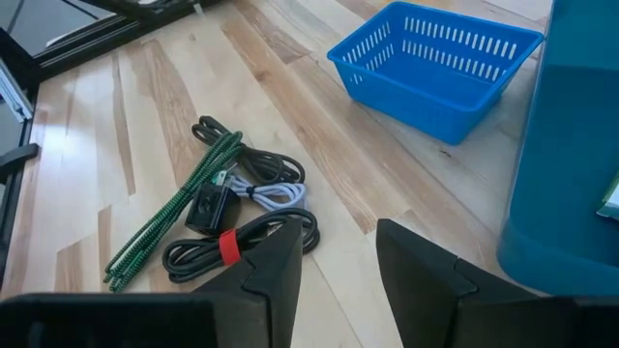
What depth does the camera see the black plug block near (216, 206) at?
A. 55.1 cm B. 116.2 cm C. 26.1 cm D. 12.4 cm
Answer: C
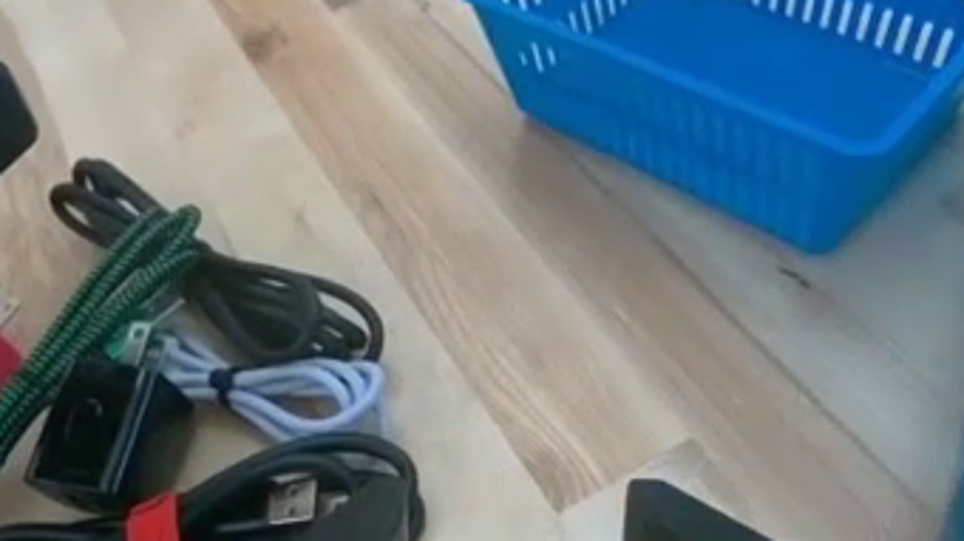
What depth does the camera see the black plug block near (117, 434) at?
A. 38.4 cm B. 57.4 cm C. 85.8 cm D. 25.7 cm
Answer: D
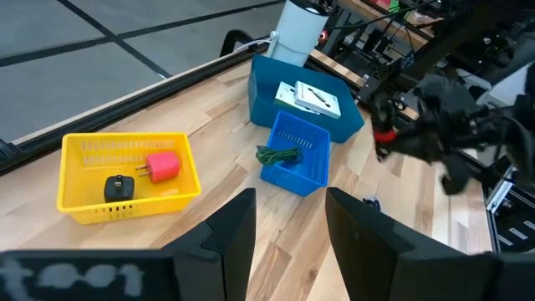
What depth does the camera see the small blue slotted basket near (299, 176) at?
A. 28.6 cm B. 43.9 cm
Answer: B
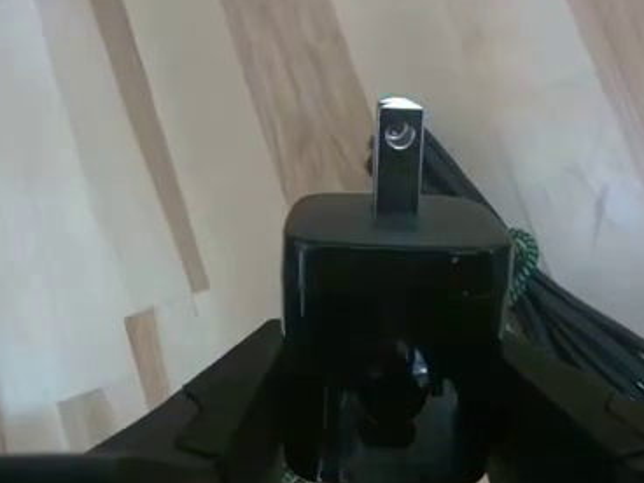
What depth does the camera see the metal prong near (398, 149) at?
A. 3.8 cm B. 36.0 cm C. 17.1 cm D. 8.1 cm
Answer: D
